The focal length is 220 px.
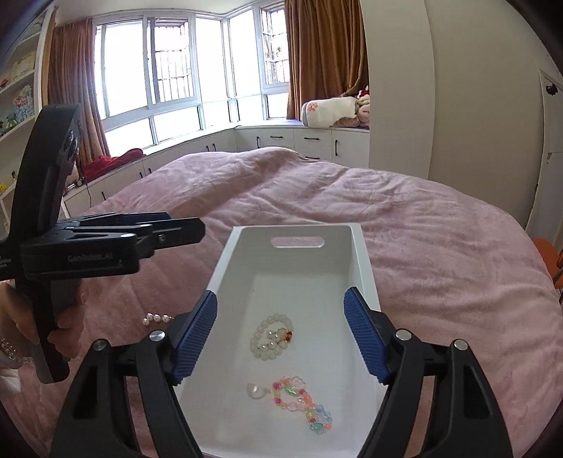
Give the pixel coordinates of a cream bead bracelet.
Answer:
(271, 336)

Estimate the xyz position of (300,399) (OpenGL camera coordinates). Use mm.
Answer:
(22, -189, -194)

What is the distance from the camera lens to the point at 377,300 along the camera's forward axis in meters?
0.189

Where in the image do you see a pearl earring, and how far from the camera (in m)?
[257, 390], 0.207 m

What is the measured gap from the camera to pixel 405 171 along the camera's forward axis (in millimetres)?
1071

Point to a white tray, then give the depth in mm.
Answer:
(366,268), 224 mm

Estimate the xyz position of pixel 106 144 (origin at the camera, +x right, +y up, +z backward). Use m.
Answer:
(-1.586, 0.809, -1.352)

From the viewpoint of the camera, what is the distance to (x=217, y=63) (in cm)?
214.6

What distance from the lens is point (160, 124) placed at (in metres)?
1.893

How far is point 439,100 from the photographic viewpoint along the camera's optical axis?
754 mm

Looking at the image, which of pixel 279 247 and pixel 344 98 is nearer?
pixel 279 247

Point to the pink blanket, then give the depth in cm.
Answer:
(440, 254), 33.5 cm

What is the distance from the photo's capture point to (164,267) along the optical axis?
1.183ft

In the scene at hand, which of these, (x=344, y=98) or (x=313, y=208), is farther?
(x=344, y=98)

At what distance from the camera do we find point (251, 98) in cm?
242.2

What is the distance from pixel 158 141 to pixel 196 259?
223.9 centimetres

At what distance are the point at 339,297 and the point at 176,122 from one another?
2.584 m

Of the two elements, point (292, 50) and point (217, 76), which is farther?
point (217, 76)

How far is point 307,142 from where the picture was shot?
1.677 m

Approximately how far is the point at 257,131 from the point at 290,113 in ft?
1.592

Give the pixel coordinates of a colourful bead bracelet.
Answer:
(304, 405)

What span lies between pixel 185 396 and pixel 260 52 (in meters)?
2.960
